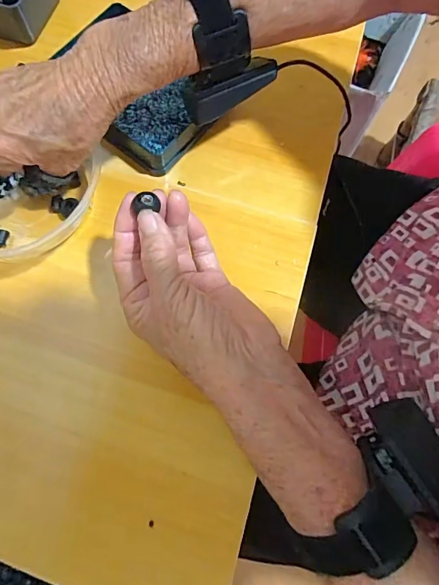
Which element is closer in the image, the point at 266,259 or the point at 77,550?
the point at 77,550

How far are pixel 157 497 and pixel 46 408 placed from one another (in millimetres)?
100

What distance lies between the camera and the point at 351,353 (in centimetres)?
37.8

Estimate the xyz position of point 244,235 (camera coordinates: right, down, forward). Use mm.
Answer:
(18, -50, 345)

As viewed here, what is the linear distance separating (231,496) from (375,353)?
15.5cm

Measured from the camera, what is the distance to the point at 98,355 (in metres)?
0.315

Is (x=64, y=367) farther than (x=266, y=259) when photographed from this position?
No

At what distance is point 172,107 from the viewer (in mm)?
350

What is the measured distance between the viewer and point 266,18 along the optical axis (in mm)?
240

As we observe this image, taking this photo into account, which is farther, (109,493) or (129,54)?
(109,493)

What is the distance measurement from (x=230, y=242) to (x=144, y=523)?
0.685 ft

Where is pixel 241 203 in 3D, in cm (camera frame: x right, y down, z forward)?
(1.7, -7.9, 35.2)

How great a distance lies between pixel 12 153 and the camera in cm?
25.4

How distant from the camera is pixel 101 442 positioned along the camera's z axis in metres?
0.302

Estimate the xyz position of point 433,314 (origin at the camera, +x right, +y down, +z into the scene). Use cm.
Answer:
(14.3, 1.1, 30.5)

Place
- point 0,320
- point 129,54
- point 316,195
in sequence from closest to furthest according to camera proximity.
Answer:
point 129,54 → point 0,320 → point 316,195

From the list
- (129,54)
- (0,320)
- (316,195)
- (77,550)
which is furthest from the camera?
(316,195)

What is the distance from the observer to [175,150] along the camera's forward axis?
1.131 ft

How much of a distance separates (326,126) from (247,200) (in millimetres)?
109

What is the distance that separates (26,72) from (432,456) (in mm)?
345

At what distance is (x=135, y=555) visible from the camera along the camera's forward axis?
285mm

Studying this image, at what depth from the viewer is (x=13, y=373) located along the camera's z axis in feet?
1.009

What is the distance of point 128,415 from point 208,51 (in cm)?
25.6
